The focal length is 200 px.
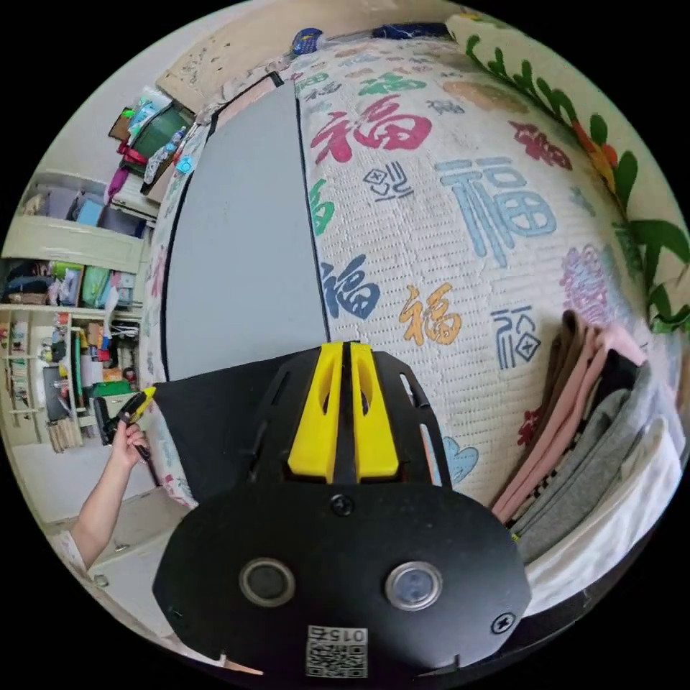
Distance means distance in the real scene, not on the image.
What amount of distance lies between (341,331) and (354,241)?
0.131 metres

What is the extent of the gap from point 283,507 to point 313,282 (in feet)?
0.906

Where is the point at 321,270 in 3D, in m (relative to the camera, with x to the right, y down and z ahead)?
(-0.036, -0.120, 0.281)

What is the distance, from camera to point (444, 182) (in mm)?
212

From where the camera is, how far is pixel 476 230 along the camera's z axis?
0.680 feet

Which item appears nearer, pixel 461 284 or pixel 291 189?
pixel 461 284

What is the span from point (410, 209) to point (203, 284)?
0.437 metres

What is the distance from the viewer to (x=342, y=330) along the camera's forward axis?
0.899ft

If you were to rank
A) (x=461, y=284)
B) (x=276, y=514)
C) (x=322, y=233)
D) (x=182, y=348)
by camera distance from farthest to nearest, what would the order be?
(x=182, y=348)
(x=322, y=233)
(x=461, y=284)
(x=276, y=514)

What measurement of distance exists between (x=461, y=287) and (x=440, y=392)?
0.134 meters

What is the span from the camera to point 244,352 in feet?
1.060

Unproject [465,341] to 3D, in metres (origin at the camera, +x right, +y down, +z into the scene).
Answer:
(0.146, -0.015, 0.224)

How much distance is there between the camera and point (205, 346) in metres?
0.365

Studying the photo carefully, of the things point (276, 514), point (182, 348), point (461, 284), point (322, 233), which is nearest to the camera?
point (276, 514)

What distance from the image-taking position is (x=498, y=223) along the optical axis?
0.641 ft

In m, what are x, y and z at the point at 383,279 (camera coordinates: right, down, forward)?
(0.048, -0.095, 0.250)

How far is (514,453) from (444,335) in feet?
0.654

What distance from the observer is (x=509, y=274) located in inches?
7.78

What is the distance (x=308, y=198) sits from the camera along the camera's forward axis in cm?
28.5

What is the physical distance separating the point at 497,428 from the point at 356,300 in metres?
0.256

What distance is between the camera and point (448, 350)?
231mm

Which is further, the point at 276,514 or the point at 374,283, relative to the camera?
the point at 374,283

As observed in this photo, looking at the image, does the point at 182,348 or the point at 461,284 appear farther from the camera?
the point at 182,348
